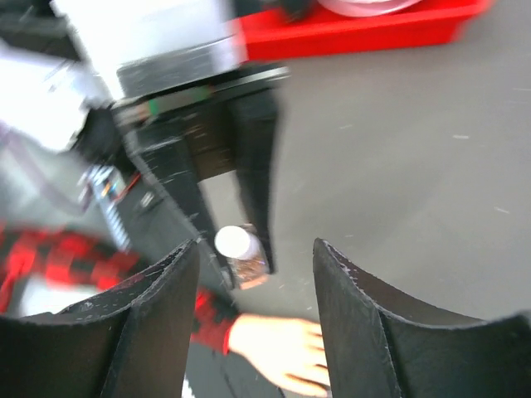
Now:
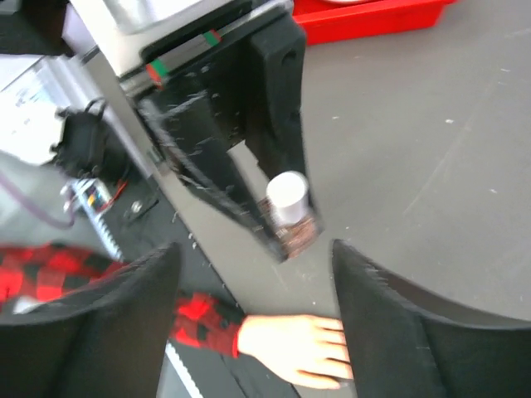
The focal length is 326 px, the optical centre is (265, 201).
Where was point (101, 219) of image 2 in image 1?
[114, 208]
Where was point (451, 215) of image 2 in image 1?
[456, 232]
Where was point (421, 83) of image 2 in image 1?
[434, 98]
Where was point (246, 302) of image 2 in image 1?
[242, 300]
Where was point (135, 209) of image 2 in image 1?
[146, 200]
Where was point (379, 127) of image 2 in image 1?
[389, 138]
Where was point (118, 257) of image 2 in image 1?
[125, 245]
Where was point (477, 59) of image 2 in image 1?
[494, 77]
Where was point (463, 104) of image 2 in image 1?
[476, 120]
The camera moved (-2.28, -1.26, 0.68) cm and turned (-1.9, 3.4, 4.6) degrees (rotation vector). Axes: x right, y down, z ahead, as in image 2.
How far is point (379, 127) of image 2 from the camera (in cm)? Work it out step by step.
Match in image 1: (389, 138)
Lens distortion: small
With the camera's turn undone = (389, 138) rotated by (1.9, -3.4, -4.6) degrees = (362, 119)
Disparity in x = 362 - 379 = -17 px
Pixels from centre = 362 - 265 = 97 px
Depth = (focal length * move right - pixels from centre * move ahead) / disparity = (326 * (-2.28) - 97 * 0.68) / (-17) = (-743.28 - 65.96) / (-17) = -809.24 / (-17) = 47.6 cm
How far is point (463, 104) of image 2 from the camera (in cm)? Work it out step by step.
Match in image 1: (476, 120)
Lens distortion: small
With the camera's turn undone = (476, 120) rotated by (1.9, -3.4, -4.6) degrees = (444, 96)
Disparity in x = 444 - 463 = -19 px
Pixels from centre = 444 - 265 = 179 px
Depth = (focal length * move right - pixels from centre * move ahead) / disparity = (326 * (-2.28) - 179 * 0.68) / (-19) = (-743.28 - 121.72) / (-19) = -865 / (-19) = 45.5 cm
